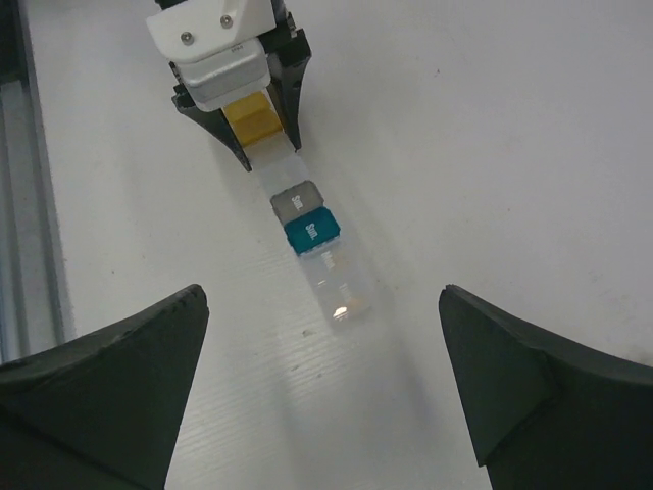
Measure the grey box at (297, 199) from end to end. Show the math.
Actual span: about 3.9 cm
Edges: (274, 212), (317, 190)
Apparent span = sqrt((317 - 274)^2 + (212 - 190)^2) = 48 px
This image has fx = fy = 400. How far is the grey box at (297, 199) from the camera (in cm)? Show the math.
Depth = focal length * actual span / apparent span = 400 * 3.9 / 48 = 32.5 cm
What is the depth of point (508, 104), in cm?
41.0
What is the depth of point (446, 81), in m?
0.42
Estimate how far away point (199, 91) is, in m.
0.19
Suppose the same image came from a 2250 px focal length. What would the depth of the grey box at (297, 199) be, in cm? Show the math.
Depth = focal length * actual span / apparent span = 2250 * 3.9 / 48 = 182.8 cm
